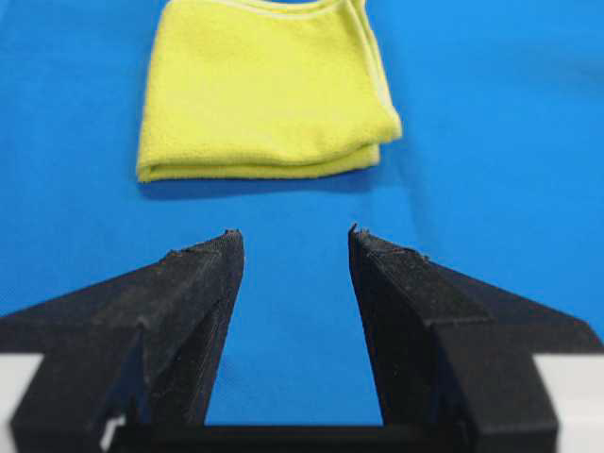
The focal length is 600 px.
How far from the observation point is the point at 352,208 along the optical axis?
35.5cm

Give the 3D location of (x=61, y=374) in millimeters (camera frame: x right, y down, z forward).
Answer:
(-32, 21, 85)

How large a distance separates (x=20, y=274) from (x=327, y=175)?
0.600ft

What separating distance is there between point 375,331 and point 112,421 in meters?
0.069

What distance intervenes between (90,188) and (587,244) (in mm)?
291

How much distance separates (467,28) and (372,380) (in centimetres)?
27.9

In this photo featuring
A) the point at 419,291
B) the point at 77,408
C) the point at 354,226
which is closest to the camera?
the point at 77,408

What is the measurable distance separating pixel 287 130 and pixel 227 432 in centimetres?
29.6

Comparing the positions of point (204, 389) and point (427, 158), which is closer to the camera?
point (204, 389)

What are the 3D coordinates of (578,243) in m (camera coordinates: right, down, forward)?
(0.164, 0.012, 0.341)

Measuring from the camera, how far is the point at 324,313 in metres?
0.315

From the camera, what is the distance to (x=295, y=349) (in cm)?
30.4

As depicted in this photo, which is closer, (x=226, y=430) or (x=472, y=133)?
(x=226, y=430)

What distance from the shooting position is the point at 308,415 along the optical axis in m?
0.286

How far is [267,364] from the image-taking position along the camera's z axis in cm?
29.9

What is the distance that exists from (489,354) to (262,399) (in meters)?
0.217

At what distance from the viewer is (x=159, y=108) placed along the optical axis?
36.8 centimetres

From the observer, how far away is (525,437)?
0.075m

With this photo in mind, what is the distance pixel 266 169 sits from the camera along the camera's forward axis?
36.1 cm

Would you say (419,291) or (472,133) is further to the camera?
(472,133)

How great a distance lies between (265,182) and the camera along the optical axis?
36.6 centimetres

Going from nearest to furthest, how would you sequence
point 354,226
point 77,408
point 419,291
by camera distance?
1. point 77,408
2. point 419,291
3. point 354,226

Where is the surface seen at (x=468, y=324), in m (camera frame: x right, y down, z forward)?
(0.027, 0.016, 0.093)
